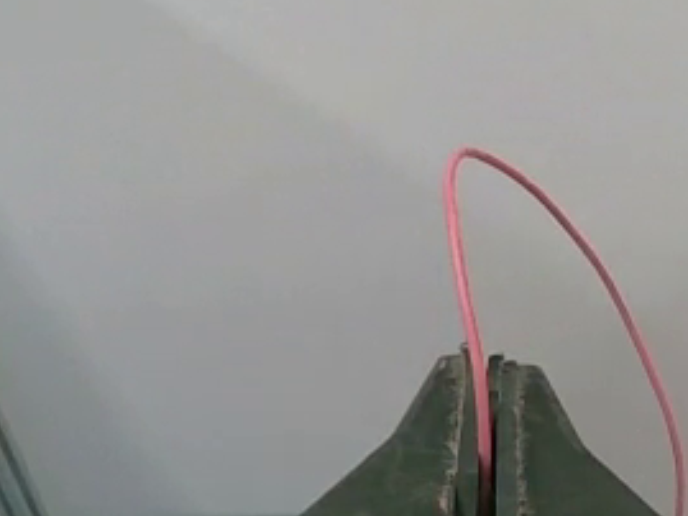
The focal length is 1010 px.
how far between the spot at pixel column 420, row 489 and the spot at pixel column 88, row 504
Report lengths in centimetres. Estimated: 101.1 cm.
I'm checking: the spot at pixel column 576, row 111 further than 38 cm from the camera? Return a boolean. True
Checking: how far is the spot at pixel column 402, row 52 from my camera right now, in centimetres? Roughly 69.9 cm from the viewpoint.
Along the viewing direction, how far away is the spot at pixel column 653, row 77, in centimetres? 63.6 cm.
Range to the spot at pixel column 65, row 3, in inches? It's 31.2 in away.
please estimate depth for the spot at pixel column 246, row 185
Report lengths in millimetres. The camera is 800 mm from the spot at pixel column 246, row 185.
